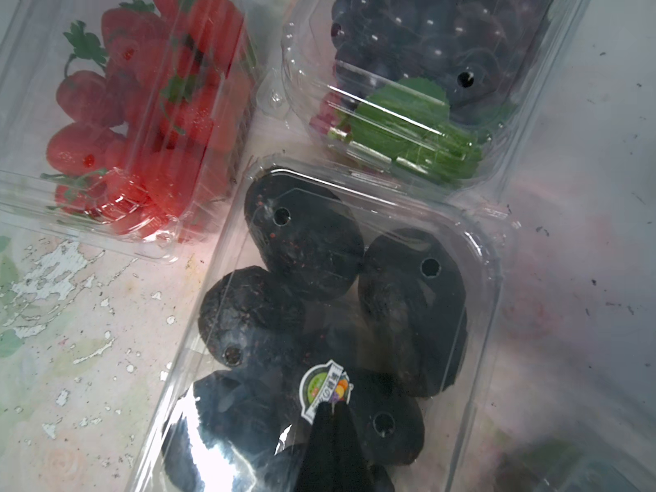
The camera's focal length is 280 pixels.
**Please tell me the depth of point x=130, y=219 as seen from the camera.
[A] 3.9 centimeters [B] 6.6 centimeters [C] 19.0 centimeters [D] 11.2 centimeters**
[C]

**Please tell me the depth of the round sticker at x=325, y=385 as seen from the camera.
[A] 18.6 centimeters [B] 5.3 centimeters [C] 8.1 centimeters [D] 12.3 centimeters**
[D]

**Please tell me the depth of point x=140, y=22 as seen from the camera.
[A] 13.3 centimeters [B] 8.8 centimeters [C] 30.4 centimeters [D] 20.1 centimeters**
[D]

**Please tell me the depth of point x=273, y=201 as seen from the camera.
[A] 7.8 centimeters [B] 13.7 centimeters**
[B]

